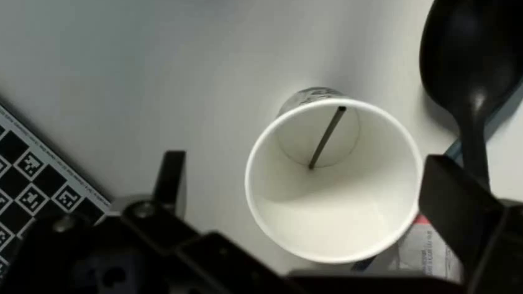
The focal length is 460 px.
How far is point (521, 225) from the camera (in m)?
0.111
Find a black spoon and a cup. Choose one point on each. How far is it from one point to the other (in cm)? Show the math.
Black spoon: pixel (477, 38), depth: about 27.2 cm
Cup: pixel (334, 209), depth: about 28.2 cm
Offset across the image: about 13.3 cm
Depth offset = 28.2 - 27.2 = 1.0 cm
Straight-line distance = sqrt(offset across the image^2 + depth offset^2) = sqrt(13.3^2 + 1.0^2) = 13.3 cm
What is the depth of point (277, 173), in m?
0.303
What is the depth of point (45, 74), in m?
0.356
